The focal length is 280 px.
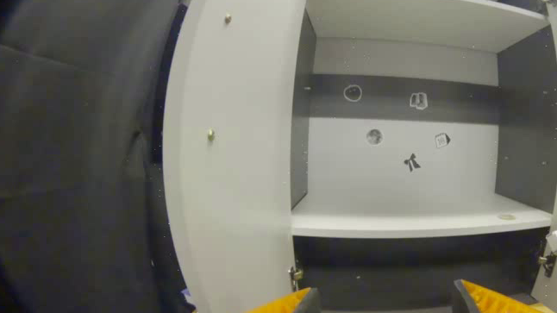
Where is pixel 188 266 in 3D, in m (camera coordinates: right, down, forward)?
(-0.069, 0.083, 0.170)

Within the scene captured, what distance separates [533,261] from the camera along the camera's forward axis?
1.025ft

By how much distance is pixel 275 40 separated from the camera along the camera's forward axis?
30.4 cm

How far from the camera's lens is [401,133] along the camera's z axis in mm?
533

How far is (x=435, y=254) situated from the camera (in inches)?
21.27

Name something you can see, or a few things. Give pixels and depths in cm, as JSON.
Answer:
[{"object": "cabinet", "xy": [422, 216], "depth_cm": 37.9}]

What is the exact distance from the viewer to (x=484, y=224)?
30.1cm

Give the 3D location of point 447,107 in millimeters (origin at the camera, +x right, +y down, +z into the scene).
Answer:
(356, -124, 501)

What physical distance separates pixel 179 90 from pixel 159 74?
93.5 cm

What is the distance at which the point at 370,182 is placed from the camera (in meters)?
0.563

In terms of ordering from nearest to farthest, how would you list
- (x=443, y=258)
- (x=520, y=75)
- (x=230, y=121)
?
(x=230, y=121) < (x=520, y=75) < (x=443, y=258)

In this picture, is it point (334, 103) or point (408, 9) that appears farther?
point (334, 103)

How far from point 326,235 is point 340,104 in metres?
0.323

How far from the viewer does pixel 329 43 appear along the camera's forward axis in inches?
22.06

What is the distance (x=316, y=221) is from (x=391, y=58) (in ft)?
1.374

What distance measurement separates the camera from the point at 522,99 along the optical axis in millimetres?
375

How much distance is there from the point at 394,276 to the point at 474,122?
437mm

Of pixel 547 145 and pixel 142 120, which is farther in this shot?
pixel 142 120
